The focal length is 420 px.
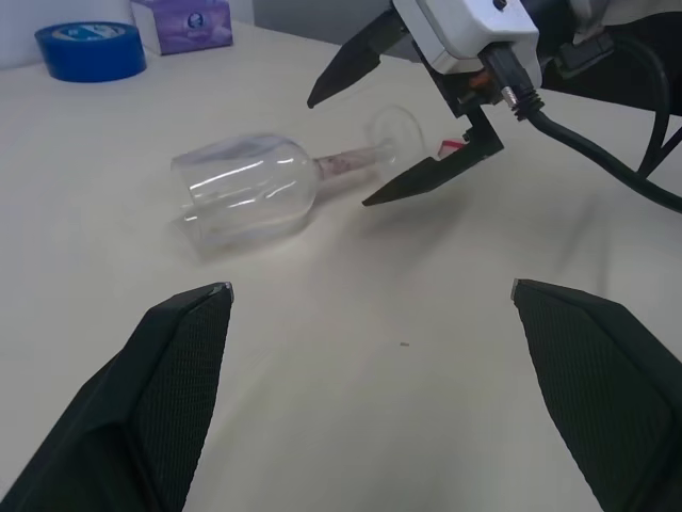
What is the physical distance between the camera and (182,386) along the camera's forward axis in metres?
0.072

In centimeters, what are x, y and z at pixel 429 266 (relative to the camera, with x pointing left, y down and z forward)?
(-6.2, 0.6, 28.6)

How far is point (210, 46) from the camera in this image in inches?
28.81

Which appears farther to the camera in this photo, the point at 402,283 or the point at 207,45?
the point at 207,45

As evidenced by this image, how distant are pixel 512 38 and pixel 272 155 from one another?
172 millimetres

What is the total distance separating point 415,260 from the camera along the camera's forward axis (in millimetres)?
289

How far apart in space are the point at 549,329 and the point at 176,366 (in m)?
0.074

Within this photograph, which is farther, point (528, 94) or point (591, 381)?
point (528, 94)

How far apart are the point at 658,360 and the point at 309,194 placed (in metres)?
0.261

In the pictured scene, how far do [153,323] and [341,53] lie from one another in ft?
0.704

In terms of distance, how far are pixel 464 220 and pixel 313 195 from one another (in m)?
0.118

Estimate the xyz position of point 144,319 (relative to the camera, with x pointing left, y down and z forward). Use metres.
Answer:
(0.035, 0.011, 0.075)

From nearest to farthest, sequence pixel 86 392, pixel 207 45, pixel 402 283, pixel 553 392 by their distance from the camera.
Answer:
pixel 86 392, pixel 553 392, pixel 402 283, pixel 207 45

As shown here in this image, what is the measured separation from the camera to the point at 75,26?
618mm

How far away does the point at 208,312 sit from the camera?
8.8cm

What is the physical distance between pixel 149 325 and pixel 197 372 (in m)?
0.013

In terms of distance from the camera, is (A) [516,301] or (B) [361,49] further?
(B) [361,49]

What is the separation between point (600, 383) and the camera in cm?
7.1

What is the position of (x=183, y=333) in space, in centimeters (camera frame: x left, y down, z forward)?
(2.8, 1.4, 7.5)

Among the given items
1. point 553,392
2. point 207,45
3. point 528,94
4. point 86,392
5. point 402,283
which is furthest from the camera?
point 207,45

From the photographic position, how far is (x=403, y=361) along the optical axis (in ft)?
0.742

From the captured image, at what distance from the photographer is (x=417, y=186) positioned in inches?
10.10

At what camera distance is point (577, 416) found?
0.077m
